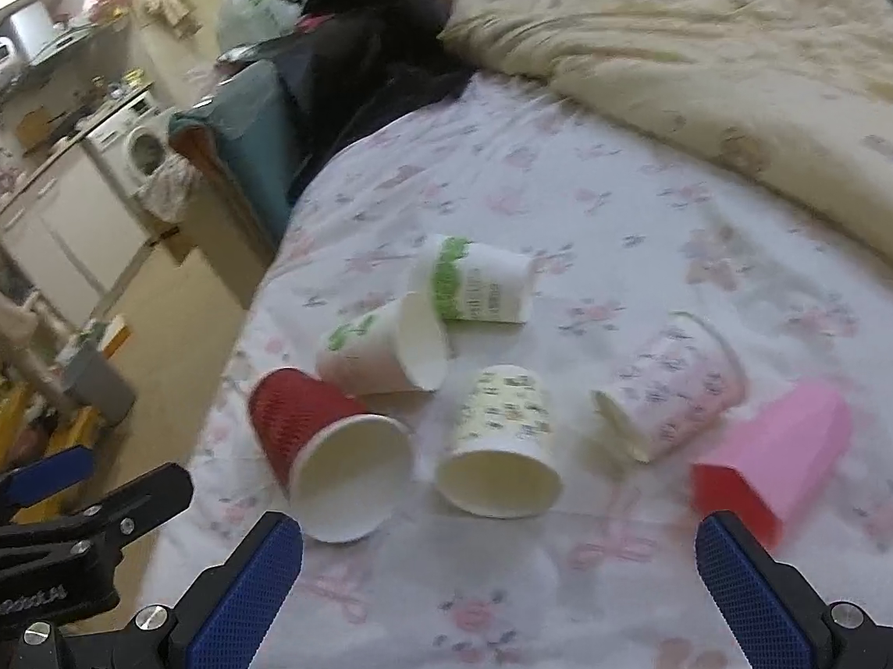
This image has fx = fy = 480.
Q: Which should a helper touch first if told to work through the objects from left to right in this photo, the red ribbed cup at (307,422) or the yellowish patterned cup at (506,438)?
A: the red ribbed cup
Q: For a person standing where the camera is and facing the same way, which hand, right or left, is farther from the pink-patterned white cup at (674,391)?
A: left
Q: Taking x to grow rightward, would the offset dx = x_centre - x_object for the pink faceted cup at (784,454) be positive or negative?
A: negative
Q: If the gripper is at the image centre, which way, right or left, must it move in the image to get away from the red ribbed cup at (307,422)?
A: right
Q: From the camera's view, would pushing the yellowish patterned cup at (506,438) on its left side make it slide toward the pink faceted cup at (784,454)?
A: yes
